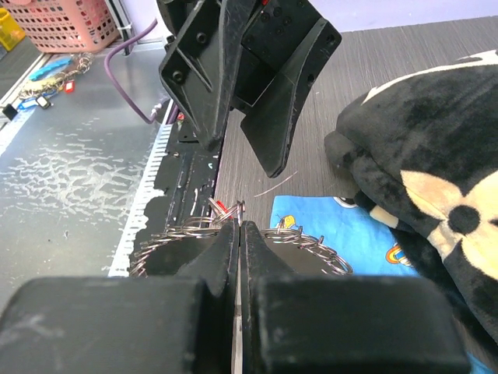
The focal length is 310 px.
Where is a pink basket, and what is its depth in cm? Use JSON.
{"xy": [62, 23], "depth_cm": 75.4}
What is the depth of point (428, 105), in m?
0.30
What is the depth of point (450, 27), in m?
0.65
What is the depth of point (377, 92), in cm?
36.1
